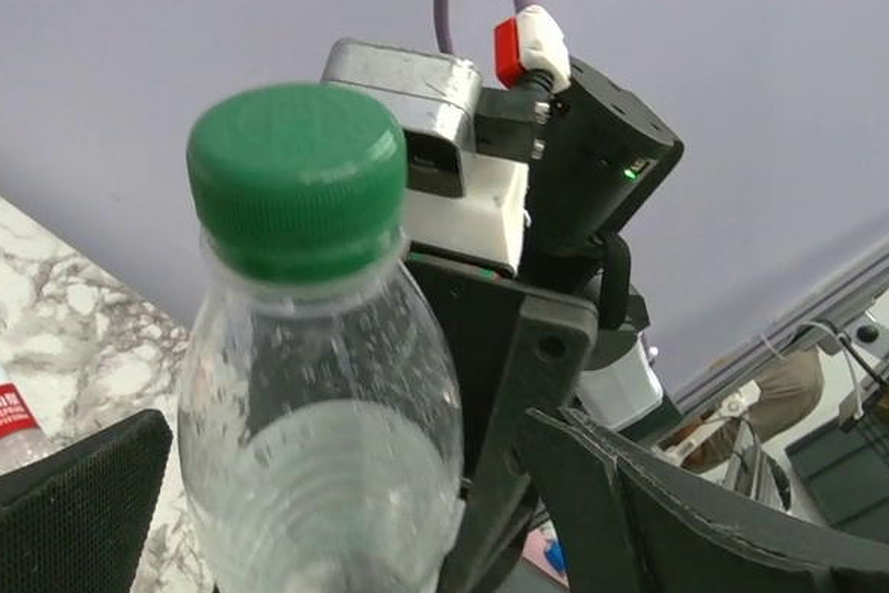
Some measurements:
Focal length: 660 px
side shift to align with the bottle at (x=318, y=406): 0.3 centimeters to the left
